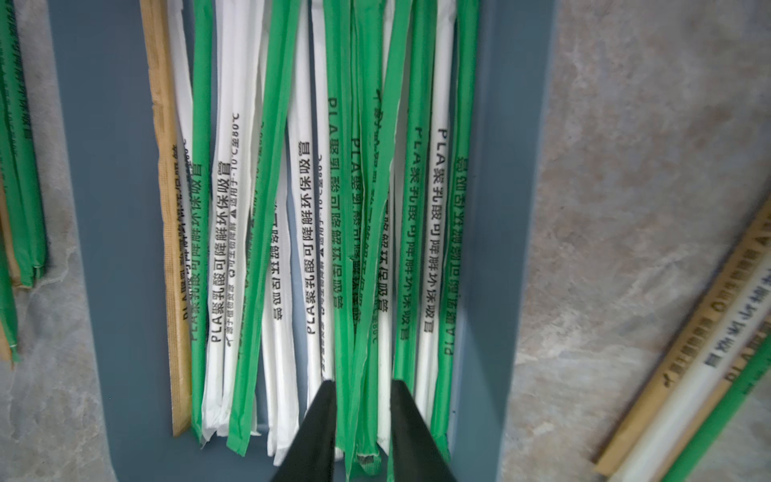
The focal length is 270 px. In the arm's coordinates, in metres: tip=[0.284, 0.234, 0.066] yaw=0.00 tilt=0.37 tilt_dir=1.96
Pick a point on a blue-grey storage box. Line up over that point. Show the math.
Blue-grey storage box: pixel (116, 250)
Going straight down, the gripper lands at: (388, 340)
Gap right in the picture ≈ -0.134 m
Gap up in the picture ≈ 0.041 m
Picture right, in the arm's axes = (cos(yaw), sin(yaw)) = (cos(0.00), sin(0.00)) = (1.000, 0.000)
Picture up, in the arm's axes = (-sin(yaw), cos(yaw)) = (0.000, 1.000)
Move = gap right × picture right + gap up × picture up = -0.134 × (1.000, 0.000) + 0.041 × (0.000, 1.000) = (-0.134, 0.041) m
New position = tip + move = (0.284, 0.234) + (-0.134, 0.041) = (0.150, 0.275) m
Distance to move = √((-0.134)² + 0.041²) = 0.140 m
Lined up already (within 0.02 m)? 0.140 ≥ 0.02, so no
